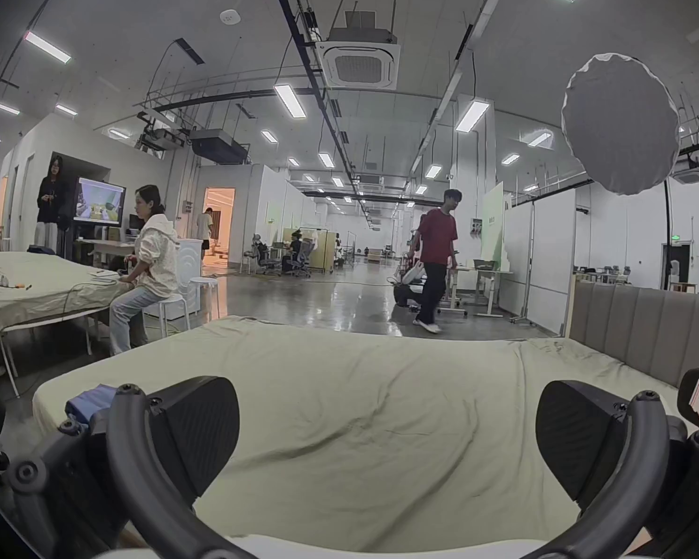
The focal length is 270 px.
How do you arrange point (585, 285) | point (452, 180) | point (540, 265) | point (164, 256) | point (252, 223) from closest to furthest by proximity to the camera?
point (585, 285), point (164, 256), point (540, 265), point (452, 180), point (252, 223)

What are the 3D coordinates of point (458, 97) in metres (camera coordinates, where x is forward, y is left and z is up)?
(5.458, -2.716, 4.781)

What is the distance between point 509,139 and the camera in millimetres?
6548

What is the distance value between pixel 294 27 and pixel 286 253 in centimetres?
567.3

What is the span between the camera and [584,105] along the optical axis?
0.88m

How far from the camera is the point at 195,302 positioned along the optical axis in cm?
276.3

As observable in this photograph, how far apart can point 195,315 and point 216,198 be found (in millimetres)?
5995

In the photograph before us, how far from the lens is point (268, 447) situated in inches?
18.65

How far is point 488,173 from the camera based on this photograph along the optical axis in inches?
224.27

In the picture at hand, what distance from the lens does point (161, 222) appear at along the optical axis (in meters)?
1.48

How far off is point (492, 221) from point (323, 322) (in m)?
3.18

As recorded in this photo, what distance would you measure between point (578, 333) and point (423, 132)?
26.650ft

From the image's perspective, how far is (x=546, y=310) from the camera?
2.71 meters

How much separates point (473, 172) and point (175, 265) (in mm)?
6523

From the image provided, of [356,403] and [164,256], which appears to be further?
[164,256]

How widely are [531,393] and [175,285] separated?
2.05 metres

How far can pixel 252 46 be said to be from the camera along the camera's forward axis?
413.1 centimetres

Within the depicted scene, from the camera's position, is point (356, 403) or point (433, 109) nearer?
point (356, 403)

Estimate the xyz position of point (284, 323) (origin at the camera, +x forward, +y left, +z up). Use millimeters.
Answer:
(3153, 783, -531)

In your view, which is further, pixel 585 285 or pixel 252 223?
pixel 252 223

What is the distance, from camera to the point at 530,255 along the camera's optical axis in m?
3.17

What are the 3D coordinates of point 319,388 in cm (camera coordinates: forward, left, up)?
(76.3, 9.5, -32.5)

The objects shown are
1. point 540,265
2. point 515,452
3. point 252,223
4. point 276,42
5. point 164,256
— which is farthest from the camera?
point 252,223
